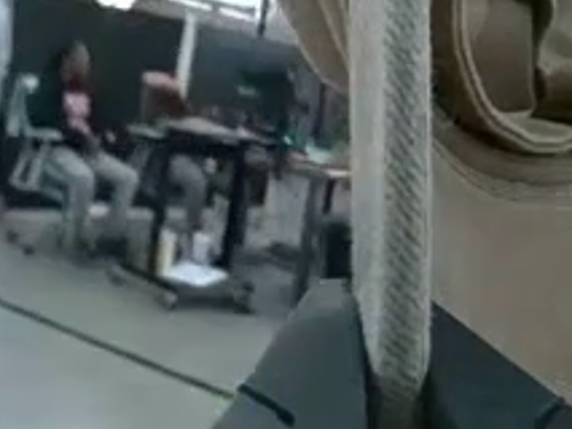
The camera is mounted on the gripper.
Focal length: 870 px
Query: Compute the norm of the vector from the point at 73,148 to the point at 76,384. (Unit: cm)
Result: 195.6 centimeters
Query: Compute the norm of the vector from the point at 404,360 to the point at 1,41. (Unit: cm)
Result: 544.5 centimeters
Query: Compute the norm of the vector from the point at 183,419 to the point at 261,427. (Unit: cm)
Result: 311.6 centimeters
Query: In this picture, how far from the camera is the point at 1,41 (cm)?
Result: 515.0 centimeters
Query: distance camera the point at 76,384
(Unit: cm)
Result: 324.9 centimeters
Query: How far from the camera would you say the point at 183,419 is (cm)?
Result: 308.6 centimeters
